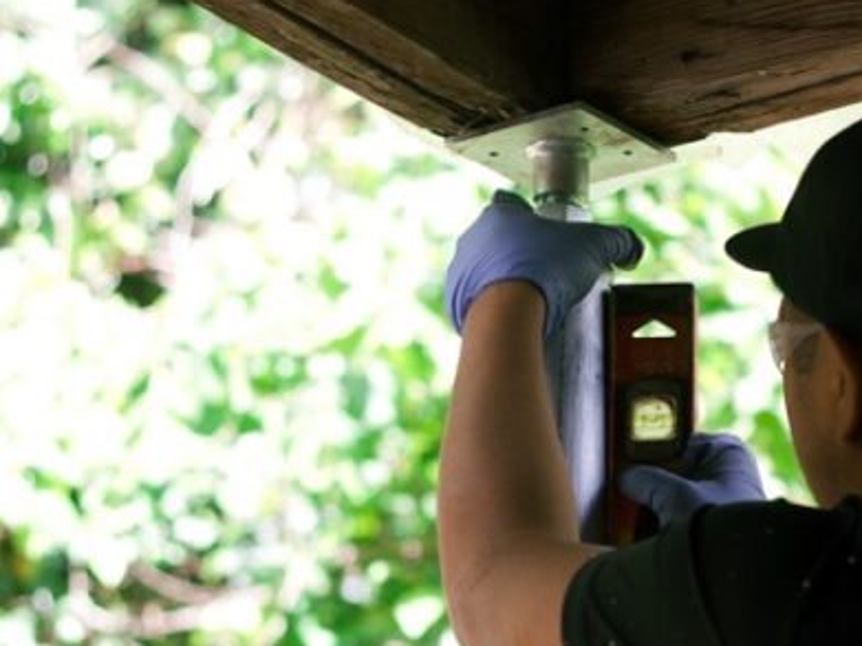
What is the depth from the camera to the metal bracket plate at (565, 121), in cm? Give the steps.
Edge pixels: (455, 153), (672, 149)
Physical size across the view: about 23.6 cm
Size in pixels = sqrt((672 - 455)^2 + (153 - 149)^2) = 217 px
Focal length: about 2060 px
Depth = focal length * physical size / size in pixels = 2060 * 23.6 / 217 = 224.0 cm
